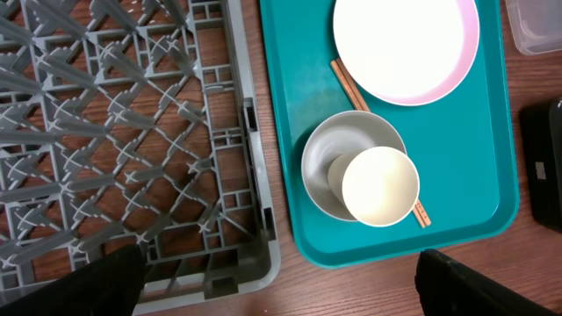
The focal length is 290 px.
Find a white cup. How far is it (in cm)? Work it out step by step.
Position in the image: (373, 176)
Edge pixels: (337, 196), (418, 178)
Size in the image = sqrt((418 - 337)^2 + (196 - 178)^2) = 83 px
Actual size: about 8.0 cm
Depth = focal length * actual size / size in the image = 290 * 8.0 / 83 = 28.0 cm
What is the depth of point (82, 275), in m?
0.069
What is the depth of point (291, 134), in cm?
34.5
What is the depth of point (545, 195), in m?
0.366
